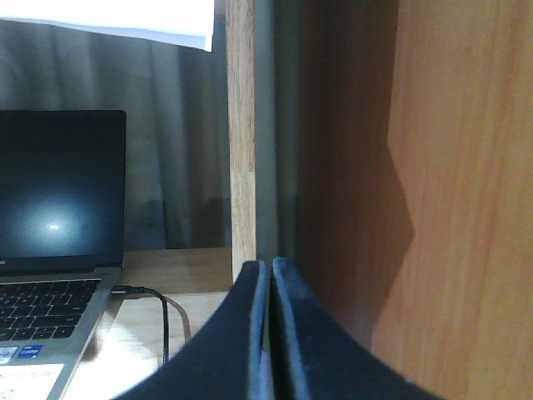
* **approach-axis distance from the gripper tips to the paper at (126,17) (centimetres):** 11.4
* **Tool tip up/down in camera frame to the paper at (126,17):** up
